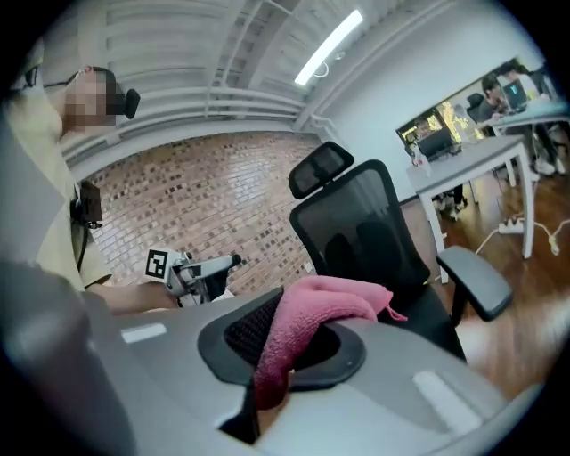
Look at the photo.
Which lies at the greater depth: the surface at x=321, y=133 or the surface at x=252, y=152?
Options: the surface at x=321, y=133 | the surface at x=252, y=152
the surface at x=321, y=133
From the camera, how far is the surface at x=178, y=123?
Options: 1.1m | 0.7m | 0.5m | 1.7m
1.1m
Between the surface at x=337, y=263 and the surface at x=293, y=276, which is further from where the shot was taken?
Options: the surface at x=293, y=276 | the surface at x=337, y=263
the surface at x=293, y=276
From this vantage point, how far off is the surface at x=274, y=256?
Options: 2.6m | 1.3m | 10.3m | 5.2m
1.3m
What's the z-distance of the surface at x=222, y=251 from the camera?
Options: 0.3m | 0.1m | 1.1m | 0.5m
1.1m
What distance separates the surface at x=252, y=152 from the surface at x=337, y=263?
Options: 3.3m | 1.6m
1.6m
